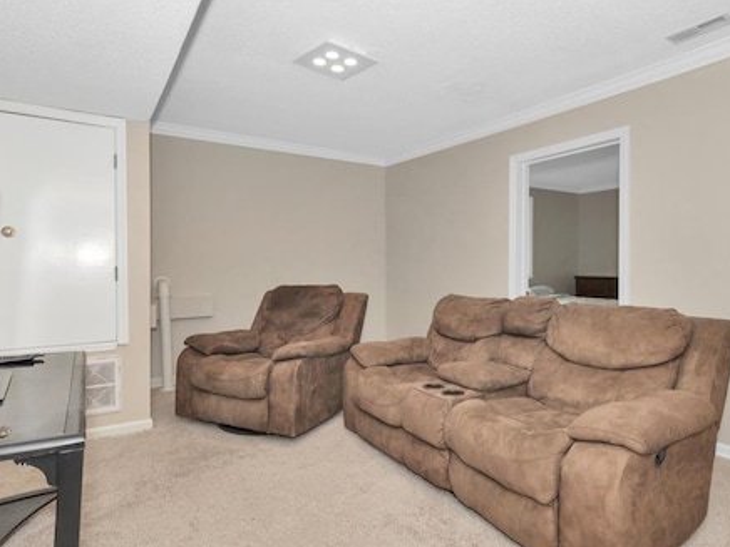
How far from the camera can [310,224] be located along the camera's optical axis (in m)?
5.29

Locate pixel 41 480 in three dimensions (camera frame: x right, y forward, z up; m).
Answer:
(-1.63, 2.58, -1.06)

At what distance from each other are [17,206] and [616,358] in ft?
11.2

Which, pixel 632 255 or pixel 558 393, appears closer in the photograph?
pixel 558 393

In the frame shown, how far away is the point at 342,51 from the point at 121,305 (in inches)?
83.7

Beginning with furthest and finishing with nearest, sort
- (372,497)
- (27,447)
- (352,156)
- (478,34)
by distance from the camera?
(352,156), (478,34), (372,497), (27,447)

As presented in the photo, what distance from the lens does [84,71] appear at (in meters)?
2.68

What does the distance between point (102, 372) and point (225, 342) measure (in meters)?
0.77

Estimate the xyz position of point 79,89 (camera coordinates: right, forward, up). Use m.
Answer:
(-1.56, 2.92, 1.01)

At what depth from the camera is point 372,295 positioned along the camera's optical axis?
5.65 meters

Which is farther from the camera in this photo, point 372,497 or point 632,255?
point 632,255

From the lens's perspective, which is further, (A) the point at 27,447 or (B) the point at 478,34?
(B) the point at 478,34

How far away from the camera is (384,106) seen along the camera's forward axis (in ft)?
12.9

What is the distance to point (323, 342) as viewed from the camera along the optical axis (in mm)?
3353

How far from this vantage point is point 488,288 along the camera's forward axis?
434 cm

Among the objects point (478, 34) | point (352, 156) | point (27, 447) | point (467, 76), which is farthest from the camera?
point (352, 156)

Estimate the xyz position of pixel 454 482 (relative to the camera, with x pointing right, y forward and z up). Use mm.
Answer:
(407, 2145, -941)

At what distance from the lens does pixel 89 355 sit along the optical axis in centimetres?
327

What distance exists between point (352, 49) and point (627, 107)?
1843 millimetres

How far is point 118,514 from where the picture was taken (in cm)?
218

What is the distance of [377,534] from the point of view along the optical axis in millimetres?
1957

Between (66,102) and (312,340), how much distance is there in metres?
2.08

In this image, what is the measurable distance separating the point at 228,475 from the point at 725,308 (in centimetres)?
291
